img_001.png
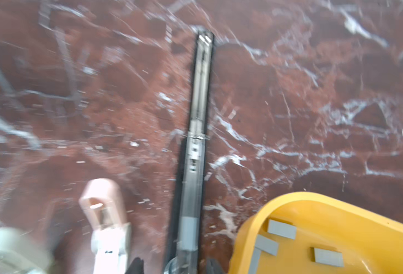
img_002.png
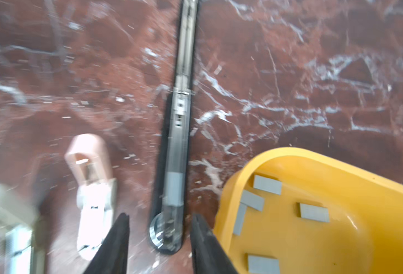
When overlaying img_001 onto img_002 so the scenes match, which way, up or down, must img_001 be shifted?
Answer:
Up.
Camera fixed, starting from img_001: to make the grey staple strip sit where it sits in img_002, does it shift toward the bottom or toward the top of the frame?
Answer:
Toward the top.
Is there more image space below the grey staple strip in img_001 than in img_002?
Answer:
No.
